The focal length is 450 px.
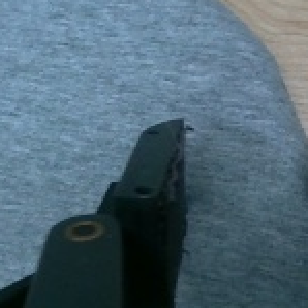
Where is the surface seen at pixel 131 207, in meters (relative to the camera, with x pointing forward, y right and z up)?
(0.069, -0.003, -0.008)

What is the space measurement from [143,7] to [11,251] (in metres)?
0.070

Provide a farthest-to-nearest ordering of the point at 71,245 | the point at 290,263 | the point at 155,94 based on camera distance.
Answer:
1. the point at 155,94
2. the point at 290,263
3. the point at 71,245

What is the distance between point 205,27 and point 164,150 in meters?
0.051

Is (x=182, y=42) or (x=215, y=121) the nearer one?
(x=215, y=121)

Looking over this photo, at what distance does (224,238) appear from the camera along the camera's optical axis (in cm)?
9.0

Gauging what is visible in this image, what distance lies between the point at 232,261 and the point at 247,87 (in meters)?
0.040

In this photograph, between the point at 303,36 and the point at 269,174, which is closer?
the point at 269,174

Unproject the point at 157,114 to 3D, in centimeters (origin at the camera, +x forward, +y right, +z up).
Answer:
(10.3, 0.1, 0.9)

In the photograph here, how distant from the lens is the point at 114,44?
119 millimetres

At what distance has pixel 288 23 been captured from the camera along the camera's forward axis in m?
0.122

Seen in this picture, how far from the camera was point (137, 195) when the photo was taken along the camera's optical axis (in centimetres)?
6.9

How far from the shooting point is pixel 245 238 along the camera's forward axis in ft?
0.294

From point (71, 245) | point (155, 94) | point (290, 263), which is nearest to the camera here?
point (71, 245)

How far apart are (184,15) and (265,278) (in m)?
0.071

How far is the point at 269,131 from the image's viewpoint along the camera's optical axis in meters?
0.094

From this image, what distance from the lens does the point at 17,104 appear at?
12.0 centimetres

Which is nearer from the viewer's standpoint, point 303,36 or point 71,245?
point 71,245

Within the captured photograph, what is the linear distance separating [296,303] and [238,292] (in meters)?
0.011

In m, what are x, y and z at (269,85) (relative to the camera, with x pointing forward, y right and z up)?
(0.113, 0.030, 0.018)

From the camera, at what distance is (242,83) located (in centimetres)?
10.2

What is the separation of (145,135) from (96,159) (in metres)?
0.029

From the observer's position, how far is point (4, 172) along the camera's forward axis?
117 millimetres
